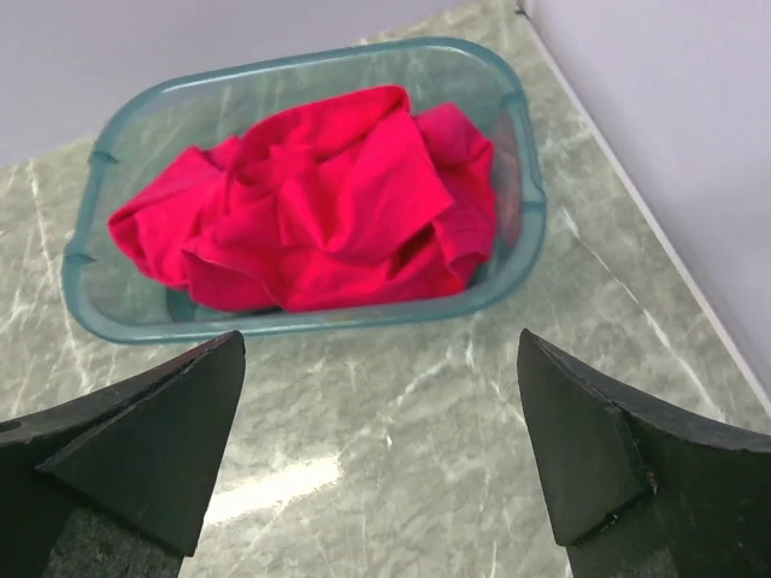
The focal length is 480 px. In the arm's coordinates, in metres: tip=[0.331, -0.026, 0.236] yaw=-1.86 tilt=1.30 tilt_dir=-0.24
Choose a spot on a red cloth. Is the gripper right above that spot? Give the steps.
Red cloth: at (349, 201)
Where the gripper would land: (441, 433)
Gap right in the image ~ -0.056 m
Gap up in the image ~ 0.156 m
Image right, in the arm's axes = (cos(yaw), sin(yaw)) = (cos(-1.86), sin(-1.86)) = (-0.285, -0.958)
Image up, in the arm's axes = (-sin(yaw), cos(yaw)) = (0.958, -0.285)
Move = gap right * image right + gap up * image up = -0.056 * (-0.285, -0.958) + 0.156 * (0.958, -0.285) = (0.165, 0.009) m
Goal = tip + move = (0.331, -0.026) + (0.165, 0.009) = (0.496, -0.017) m
Length of the move = sqrt(0.165**2 + 0.009**2) = 0.165 m
Lined up (within 0.02 m)? 0.165 >= 0.02, so no
